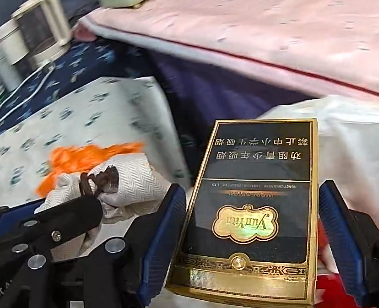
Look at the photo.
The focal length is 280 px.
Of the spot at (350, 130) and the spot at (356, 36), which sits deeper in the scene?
spot at (356, 36)
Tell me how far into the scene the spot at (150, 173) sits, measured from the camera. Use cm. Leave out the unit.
14.3
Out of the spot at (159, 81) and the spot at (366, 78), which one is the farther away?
spot at (159, 81)
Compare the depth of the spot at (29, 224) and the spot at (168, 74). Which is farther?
spot at (168, 74)
